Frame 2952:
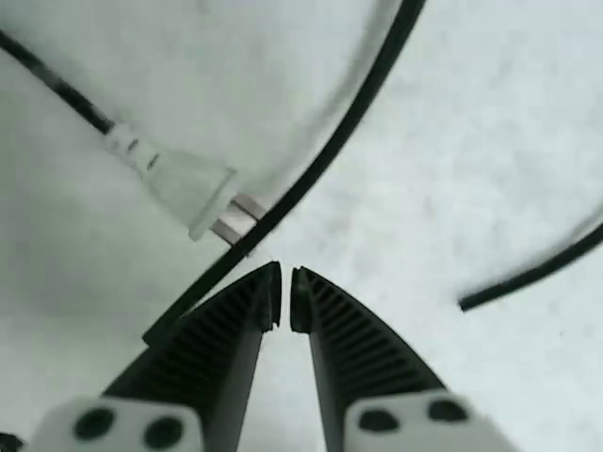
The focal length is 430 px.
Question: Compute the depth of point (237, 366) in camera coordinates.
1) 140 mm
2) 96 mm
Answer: 2

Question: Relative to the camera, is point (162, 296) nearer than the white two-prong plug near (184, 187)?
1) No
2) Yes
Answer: 1

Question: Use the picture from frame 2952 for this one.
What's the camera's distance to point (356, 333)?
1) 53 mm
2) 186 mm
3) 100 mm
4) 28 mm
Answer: 3

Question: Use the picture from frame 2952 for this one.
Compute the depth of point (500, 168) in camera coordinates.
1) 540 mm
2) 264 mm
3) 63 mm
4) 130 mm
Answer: 4

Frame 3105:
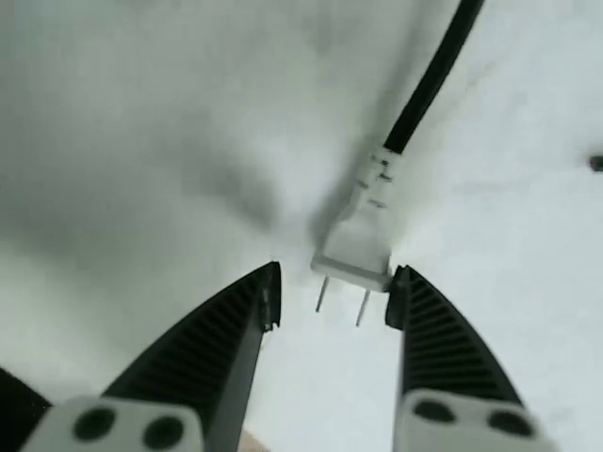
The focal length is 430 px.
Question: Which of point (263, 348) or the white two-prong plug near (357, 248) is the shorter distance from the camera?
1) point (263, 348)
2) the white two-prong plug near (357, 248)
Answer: 2

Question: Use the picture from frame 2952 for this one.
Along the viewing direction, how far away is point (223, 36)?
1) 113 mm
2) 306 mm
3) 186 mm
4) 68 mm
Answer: 1

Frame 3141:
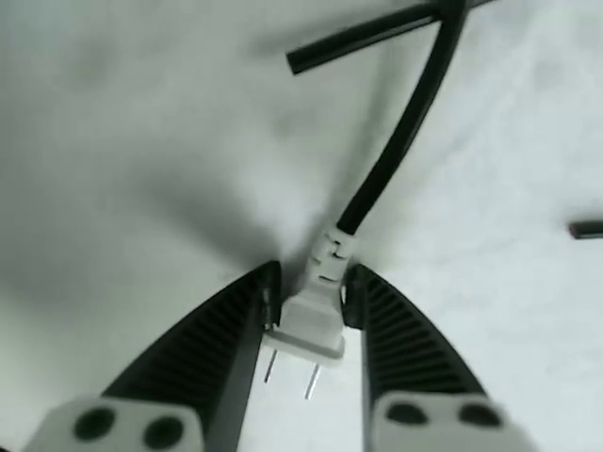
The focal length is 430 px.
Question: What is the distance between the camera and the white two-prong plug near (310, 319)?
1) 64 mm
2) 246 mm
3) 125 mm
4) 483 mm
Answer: 3

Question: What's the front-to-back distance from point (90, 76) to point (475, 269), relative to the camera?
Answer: 20 mm

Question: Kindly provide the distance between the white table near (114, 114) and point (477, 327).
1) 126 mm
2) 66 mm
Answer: 1

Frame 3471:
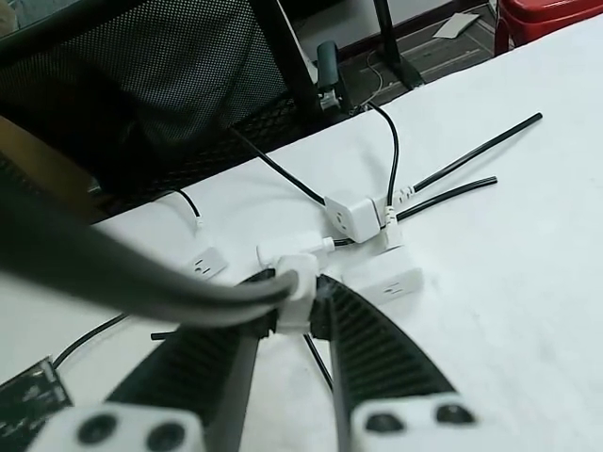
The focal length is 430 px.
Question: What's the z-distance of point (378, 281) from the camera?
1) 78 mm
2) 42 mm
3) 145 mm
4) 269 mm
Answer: 4

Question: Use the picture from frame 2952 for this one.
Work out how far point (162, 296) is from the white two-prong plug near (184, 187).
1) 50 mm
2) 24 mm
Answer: 1

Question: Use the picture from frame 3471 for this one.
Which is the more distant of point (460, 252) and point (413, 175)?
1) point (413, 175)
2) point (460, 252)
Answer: 1

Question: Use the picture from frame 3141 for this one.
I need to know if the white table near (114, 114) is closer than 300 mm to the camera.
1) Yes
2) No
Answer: 1

